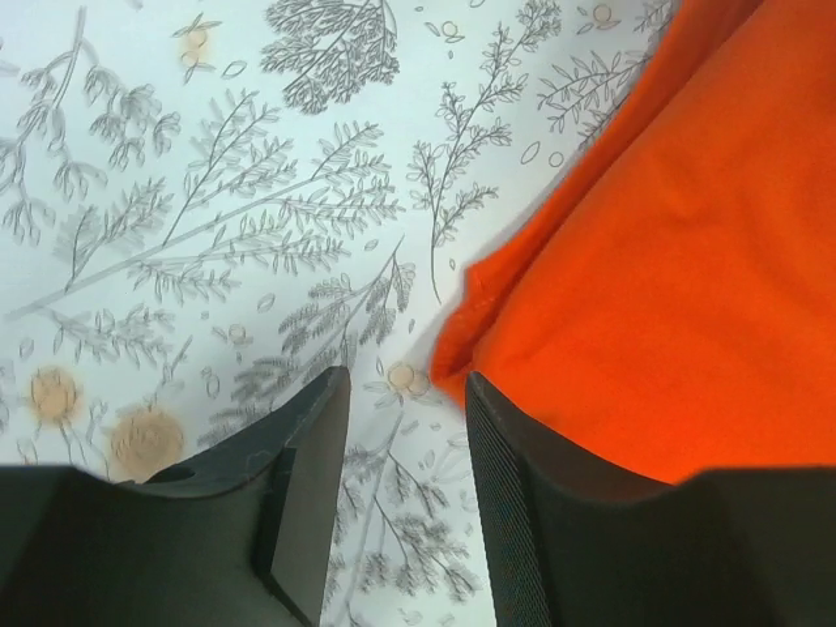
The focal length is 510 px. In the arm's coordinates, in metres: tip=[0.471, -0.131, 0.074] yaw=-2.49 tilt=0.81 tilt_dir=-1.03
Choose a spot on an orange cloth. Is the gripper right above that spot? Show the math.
Orange cloth: pixel (655, 316)
Spot straight below the gripper: (388, 350)
Error right in the picture ≈ 0.101 m
Error up in the picture ≈ 0.015 m
Picture right, in the arm's axes = (cos(yaw), sin(yaw)) = (cos(-2.49), sin(-2.49)) = (-0.795, -0.606)
Picture up, in the arm's axes = (-sin(yaw), cos(yaw)) = (0.606, -0.795)
Move = error right × picture right + error up × picture up = 0.101 × (-0.795, -0.606) + 0.015 × (0.606, -0.795) = (-0.071, -0.073) m
Target = tip + move = (0.471, -0.131) + (-0.071, -0.073) = (0.400, -0.204) m
Length of the move = √((-0.071)² + (-0.073)²) = 0.102 m
Lined up (within 0.02 m)? 0.102 ≥ 0.02, so no
